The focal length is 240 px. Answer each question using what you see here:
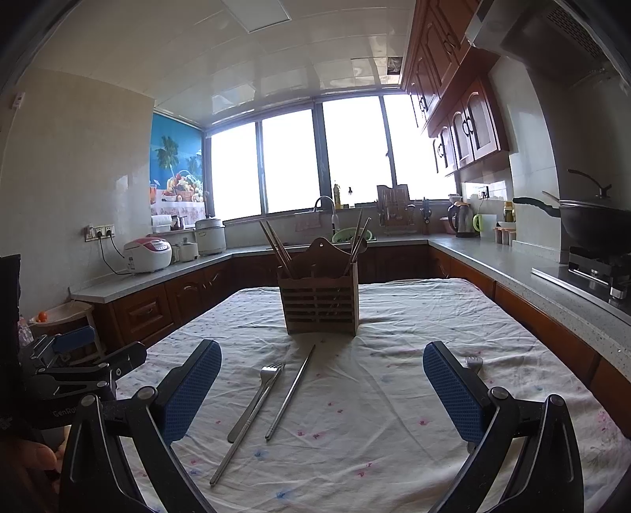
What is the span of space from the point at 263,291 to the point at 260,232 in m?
1.62

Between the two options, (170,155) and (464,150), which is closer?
(464,150)

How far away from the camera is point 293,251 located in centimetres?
165.7

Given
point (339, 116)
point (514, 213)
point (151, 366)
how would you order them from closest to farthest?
point (151, 366) < point (514, 213) < point (339, 116)

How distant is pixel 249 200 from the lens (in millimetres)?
2464

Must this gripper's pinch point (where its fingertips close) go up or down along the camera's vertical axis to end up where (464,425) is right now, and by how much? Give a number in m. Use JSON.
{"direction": "down", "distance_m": 0.018}

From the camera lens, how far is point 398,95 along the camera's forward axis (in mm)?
1909

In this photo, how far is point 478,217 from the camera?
1.20 metres

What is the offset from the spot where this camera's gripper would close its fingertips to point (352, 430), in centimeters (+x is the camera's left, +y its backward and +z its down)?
(-3.3, -9.2, 13.6)

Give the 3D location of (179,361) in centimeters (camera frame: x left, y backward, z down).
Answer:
(26.5, -37.7, 17.0)

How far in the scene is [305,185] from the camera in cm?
232.4

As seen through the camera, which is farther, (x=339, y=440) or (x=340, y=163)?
(x=340, y=163)

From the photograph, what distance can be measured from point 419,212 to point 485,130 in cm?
96.3

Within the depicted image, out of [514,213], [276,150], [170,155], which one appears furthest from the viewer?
[276,150]

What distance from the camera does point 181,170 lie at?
201.8cm

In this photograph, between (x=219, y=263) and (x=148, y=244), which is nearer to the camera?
(x=148, y=244)

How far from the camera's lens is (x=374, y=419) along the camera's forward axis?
0.23m

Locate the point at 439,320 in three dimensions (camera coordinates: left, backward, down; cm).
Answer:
(-24.4, -45.1, 10.2)

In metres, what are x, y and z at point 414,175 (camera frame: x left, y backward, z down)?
(-0.894, -2.070, -0.907)

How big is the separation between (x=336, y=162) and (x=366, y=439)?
2.36 m

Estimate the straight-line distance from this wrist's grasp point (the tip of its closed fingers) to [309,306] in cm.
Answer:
33.7

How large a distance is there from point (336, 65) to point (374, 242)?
5.073 ft

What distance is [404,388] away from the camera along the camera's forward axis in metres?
0.28

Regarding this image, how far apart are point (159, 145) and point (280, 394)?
7.863 ft

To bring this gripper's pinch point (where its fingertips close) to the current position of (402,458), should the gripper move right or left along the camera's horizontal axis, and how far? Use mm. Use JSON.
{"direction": "right", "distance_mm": 76}

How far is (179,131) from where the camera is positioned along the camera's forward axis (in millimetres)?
1892

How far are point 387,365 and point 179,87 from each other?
2.34 metres
